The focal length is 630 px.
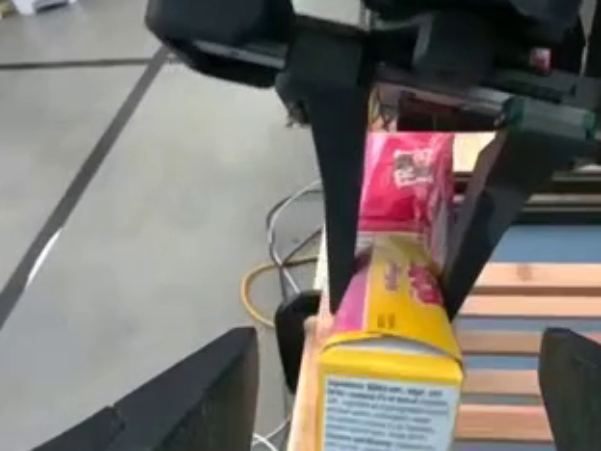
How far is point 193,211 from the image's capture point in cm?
216.1

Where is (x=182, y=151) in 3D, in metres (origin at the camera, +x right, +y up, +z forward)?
(-0.450, 0.283, 2.453)

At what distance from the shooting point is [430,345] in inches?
6.62

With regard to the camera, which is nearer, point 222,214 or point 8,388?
point 8,388

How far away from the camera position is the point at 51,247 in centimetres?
209.6

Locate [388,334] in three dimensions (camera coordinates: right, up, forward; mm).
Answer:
(24, -30, 170)

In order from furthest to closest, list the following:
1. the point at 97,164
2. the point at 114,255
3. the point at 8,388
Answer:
the point at 97,164 → the point at 114,255 → the point at 8,388

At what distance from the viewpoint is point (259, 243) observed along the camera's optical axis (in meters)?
1.988

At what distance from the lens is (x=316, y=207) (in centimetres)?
208.5

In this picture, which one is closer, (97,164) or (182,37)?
(182,37)

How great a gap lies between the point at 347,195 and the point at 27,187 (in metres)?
2.416

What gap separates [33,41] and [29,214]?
1581 millimetres

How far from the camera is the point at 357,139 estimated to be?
0.628 feet

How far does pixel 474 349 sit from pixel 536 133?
0.187 meters

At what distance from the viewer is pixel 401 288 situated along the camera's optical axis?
192 mm

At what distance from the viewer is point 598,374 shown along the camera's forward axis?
0.270 feet

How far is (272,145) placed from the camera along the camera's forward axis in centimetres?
241.7

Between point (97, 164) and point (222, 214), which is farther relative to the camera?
point (97, 164)

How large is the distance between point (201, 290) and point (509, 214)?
5.641ft

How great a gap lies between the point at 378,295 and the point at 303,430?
0.527ft

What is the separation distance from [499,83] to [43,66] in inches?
132.15

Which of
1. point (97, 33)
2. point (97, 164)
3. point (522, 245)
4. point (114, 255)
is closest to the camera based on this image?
point (522, 245)

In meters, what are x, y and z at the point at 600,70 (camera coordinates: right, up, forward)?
(0.487, 0.252, 0.985)
